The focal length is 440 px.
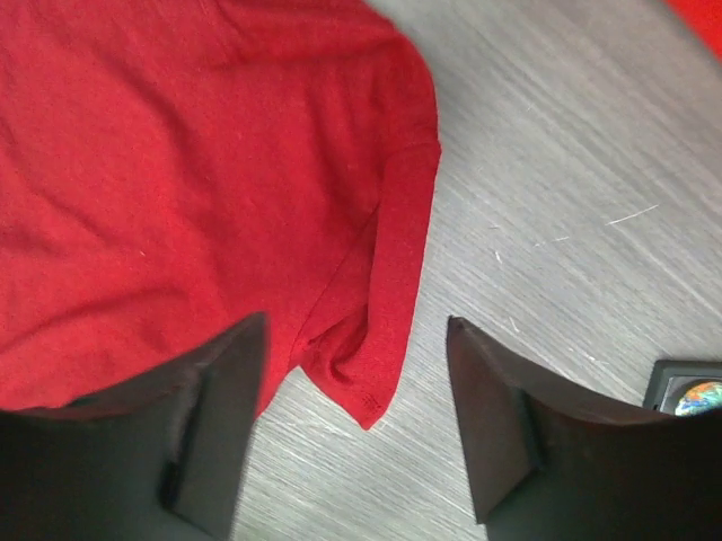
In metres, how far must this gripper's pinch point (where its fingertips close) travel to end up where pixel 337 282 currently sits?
0.101

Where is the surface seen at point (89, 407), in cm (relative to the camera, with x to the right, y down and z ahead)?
(-4.0, 2.0, 6.5)

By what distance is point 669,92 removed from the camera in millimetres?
235

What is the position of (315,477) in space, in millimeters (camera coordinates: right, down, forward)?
(-36, 156, 330)

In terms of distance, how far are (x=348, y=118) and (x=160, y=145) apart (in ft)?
0.348

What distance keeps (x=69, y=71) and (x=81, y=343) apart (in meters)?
0.169

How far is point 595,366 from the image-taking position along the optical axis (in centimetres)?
29.3

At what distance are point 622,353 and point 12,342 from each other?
40.7cm

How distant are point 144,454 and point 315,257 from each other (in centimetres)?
19.0

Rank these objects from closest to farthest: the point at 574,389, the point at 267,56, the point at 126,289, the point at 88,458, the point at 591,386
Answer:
1. the point at 88,458
2. the point at 574,389
3. the point at 267,56
4. the point at 126,289
5. the point at 591,386

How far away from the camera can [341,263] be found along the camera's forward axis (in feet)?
0.820

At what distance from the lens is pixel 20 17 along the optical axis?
0.227 metres

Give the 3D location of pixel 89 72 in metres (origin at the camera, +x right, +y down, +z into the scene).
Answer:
(-0.147, -0.106, 0.235)

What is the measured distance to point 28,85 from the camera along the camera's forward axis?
0.238m

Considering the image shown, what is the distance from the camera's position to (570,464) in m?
0.059

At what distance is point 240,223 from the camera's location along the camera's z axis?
25.9 cm

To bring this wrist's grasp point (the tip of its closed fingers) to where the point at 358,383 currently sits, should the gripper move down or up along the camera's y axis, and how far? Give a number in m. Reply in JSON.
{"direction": "down", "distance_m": 0.052}

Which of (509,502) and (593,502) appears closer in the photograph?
(593,502)

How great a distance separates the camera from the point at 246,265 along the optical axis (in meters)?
0.265

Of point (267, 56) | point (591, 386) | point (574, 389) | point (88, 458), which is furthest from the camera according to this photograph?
point (591, 386)

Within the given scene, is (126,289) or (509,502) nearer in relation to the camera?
(509,502)

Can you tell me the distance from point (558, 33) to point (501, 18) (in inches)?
1.23

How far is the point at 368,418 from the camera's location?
283 millimetres

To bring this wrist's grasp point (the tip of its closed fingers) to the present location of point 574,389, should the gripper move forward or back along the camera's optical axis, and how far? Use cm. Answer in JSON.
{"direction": "back", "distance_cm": 6.7}

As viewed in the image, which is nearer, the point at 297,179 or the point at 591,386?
the point at 297,179

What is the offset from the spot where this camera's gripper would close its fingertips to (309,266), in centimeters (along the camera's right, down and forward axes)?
(-2.7, -2.0, 10.2)

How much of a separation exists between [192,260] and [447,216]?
15.5 cm
